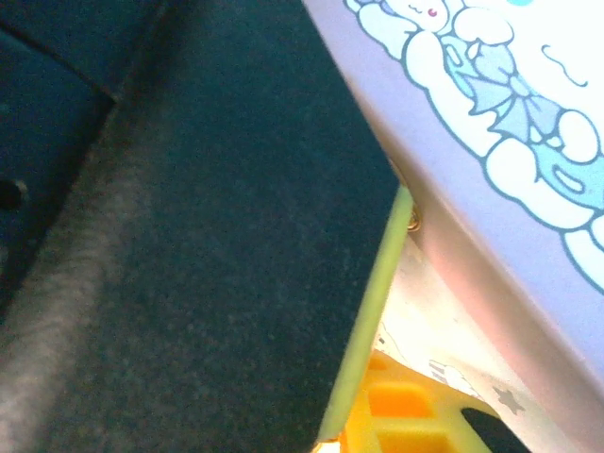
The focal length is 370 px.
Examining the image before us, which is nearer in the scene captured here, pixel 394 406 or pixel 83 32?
pixel 83 32

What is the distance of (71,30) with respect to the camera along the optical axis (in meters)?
0.032

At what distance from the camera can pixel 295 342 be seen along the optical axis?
4.8cm

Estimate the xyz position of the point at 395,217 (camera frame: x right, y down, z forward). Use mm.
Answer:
(14, -2, 57)

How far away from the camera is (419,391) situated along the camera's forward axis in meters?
0.070

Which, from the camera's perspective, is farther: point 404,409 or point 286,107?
point 404,409

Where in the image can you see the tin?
[491,142]

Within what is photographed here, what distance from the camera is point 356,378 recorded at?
2.14 inches

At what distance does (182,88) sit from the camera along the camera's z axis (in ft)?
0.123

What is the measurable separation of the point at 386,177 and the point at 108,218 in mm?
38

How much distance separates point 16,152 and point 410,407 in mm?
74

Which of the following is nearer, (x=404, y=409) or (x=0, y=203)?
(x=0, y=203)

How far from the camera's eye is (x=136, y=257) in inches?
1.47

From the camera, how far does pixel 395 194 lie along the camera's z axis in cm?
5.7

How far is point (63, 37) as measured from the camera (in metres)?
0.032

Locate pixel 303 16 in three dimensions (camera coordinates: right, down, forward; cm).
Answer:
(0.0, -2.6, 4.5)

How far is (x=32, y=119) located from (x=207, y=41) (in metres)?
0.018
